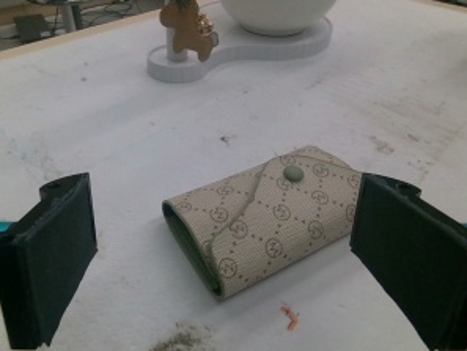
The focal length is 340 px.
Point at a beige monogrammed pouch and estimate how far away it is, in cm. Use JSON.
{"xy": [255, 221], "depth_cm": 15.8}
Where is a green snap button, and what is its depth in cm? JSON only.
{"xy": [294, 173], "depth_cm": 17.8}
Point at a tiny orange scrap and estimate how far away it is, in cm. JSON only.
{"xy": [290, 312], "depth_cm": 15.8}
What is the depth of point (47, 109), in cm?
28.2
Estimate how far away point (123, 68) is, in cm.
34.0
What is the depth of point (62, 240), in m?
0.083
